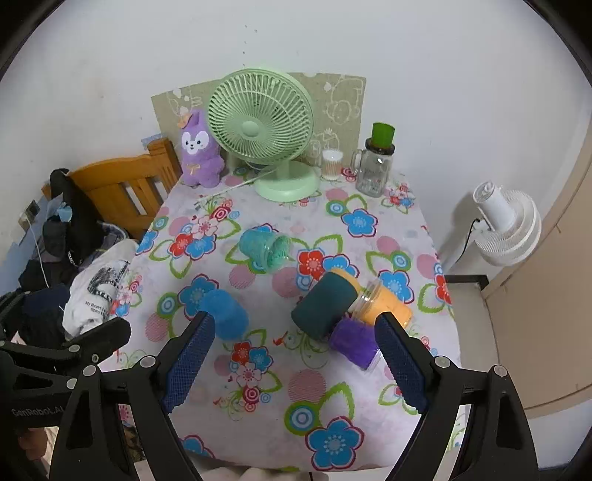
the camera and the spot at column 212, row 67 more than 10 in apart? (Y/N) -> Y
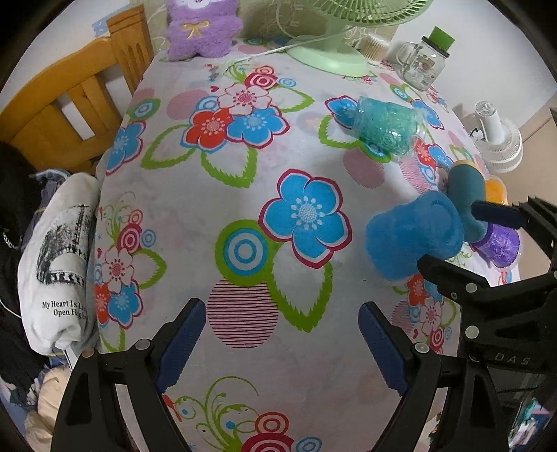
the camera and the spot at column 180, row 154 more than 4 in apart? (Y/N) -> Y
